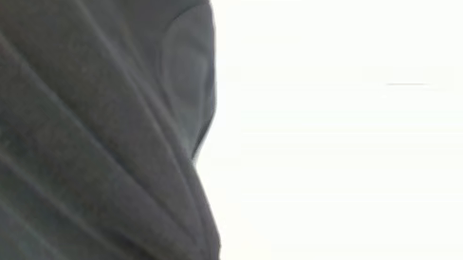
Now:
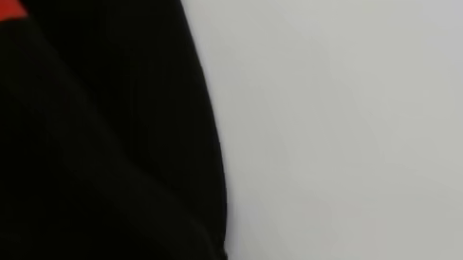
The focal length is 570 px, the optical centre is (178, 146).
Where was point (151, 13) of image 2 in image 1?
out of view
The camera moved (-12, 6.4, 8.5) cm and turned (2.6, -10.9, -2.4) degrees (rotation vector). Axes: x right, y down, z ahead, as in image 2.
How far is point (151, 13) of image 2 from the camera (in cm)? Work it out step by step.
In image 1: out of view, so can't triangulate
Estimated depth ≈ 20.7 cm
